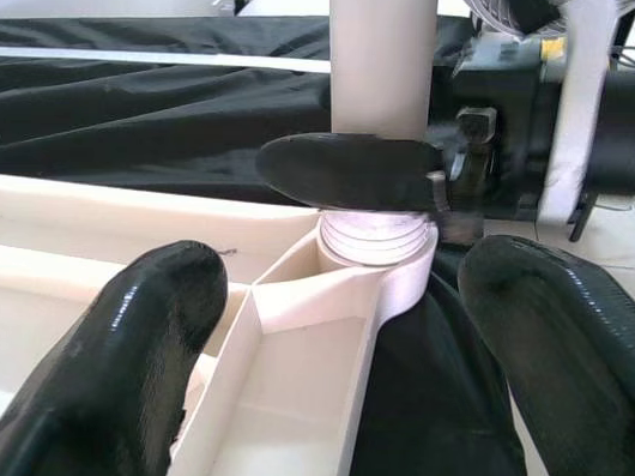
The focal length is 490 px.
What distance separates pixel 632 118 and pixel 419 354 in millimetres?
151

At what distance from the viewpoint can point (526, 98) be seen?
0.164 meters

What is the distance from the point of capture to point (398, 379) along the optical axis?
0.251m

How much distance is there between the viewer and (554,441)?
0.074 m

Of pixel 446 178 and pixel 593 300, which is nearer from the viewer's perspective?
pixel 593 300

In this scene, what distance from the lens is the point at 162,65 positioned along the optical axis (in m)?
0.475

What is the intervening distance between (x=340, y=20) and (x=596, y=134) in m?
0.097

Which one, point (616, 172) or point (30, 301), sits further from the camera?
point (30, 301)

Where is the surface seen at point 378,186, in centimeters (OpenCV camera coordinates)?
(2.3, -2.0, 19.1)

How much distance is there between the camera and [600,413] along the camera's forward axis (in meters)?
0.064

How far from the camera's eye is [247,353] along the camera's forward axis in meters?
0.232

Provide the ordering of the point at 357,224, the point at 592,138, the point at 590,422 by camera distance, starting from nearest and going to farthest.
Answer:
the point at 590,422 < the point at 592,138 < the point at 357,224

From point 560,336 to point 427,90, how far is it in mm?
136

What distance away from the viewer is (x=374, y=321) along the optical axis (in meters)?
0.241

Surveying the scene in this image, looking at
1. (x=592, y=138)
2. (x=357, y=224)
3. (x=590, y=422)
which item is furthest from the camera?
(x=357, y=224)

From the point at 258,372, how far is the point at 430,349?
0.309 ft

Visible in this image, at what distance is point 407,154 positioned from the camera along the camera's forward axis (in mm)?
184

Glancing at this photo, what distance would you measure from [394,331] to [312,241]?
69 mm

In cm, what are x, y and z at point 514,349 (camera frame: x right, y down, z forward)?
(3.4, 1.9, 8.6)

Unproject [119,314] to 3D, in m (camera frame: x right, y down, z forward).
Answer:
(-0.027, 0.010, 0.066)

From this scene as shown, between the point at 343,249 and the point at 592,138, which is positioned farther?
the point at 343,249

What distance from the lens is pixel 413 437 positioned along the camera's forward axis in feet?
0.756

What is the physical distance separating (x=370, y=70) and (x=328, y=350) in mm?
131
